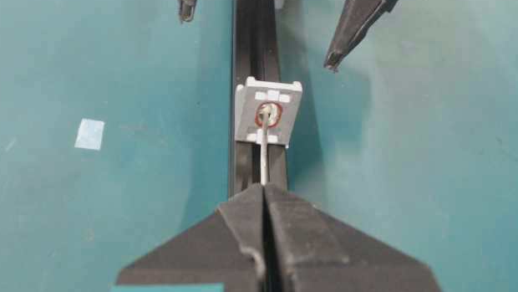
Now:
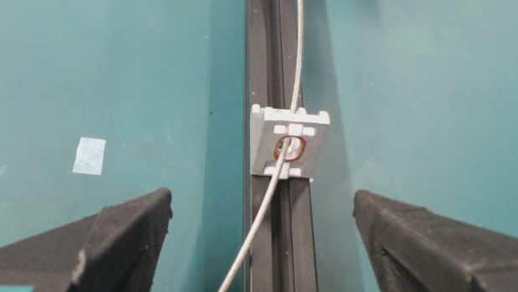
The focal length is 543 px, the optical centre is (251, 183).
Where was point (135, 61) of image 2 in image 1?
[131, 58]
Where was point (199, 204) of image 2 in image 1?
[187, 177]
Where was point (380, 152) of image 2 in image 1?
[349, 141]
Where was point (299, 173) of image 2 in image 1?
[276, 140]
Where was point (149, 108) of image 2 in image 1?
[143, 97]
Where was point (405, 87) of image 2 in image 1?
[372, 89]
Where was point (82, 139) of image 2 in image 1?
[83, 120]
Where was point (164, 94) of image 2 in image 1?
[156, 87]
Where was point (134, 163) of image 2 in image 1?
[130, 142]
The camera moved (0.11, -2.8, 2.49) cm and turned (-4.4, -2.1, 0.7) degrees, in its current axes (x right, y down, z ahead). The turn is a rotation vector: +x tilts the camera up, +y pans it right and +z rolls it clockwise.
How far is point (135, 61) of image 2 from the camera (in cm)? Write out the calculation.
Same point in image 1: (131, 58)
Lens distortion: small
Corrected for the turn = (131, 58) rotated by (4.4, 2.1, -0.7) degrees = (148, 16)
Disparity in y = 16 - 61 = -45 px
Pixels from centre = 16 - 183 = -167 px
Depth = (focal length · move down - pixels from centre · move ahead) / disparity = (543 · (-2.8) - (-167) · 2.49) / (-45) = (-1520.4 - (-415.83)) / (-45) = -1104.57 / (-45) = 24.5 cm
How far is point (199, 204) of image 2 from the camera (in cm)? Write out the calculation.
Same point in image 1: (187, 177)
Lens distortion: small
Corrected for the turn = (187, 177) rotated by (4.4, 2.1, -0.7) degrees = (207, 136)
Disparity in y = 136 - 204 = -68 px
Pixels from centre = 136 - 183 = -47 px
Depth = (focal length · move down - pixels from centre · move ahead) / disparity = (543 · (-2.8) - (-47) · 2.49) / (-68) = (-1520.4 - (-117.03)) / (-68) = -1403.37 / (-68) = 20.6 cm
